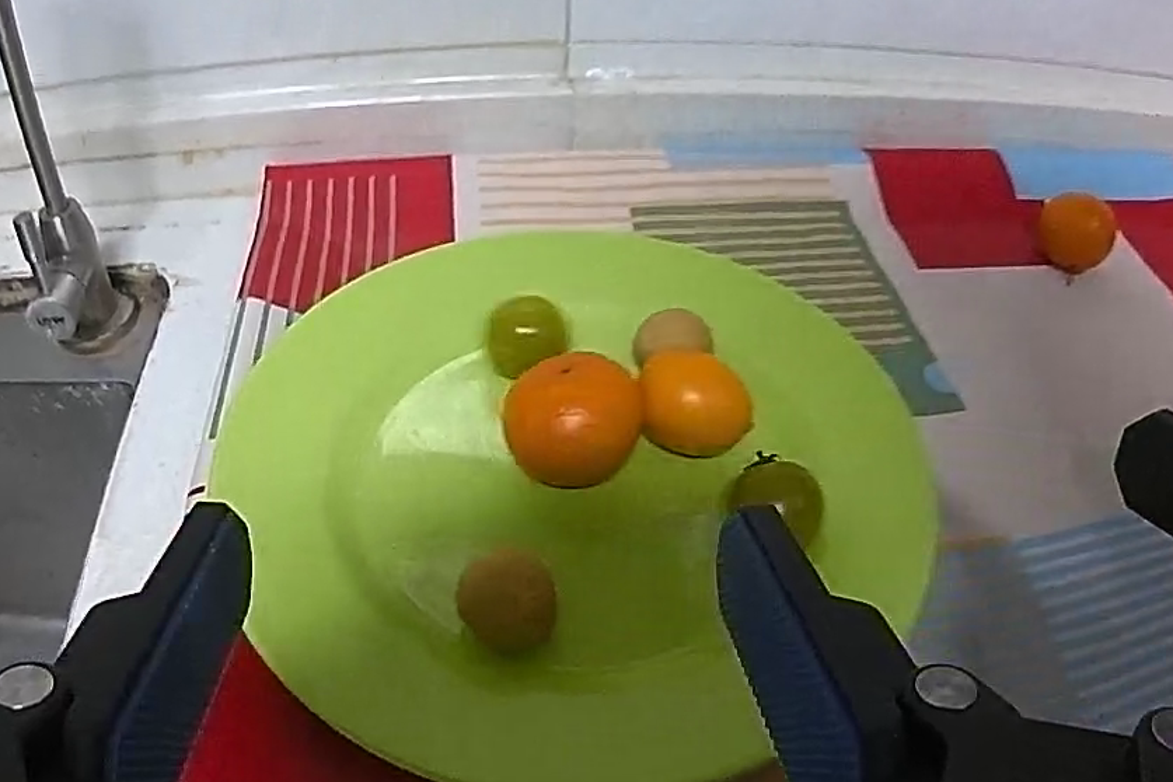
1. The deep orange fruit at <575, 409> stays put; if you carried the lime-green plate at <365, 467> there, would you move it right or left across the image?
Right
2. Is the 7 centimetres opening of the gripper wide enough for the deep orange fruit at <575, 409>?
Yes
